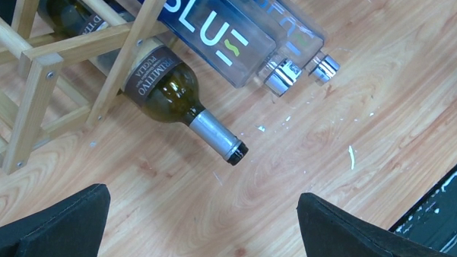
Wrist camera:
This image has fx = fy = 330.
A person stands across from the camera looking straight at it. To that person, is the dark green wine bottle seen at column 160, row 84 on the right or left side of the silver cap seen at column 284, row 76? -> Right.
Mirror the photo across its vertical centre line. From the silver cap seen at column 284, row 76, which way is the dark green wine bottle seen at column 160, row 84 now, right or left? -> Right.
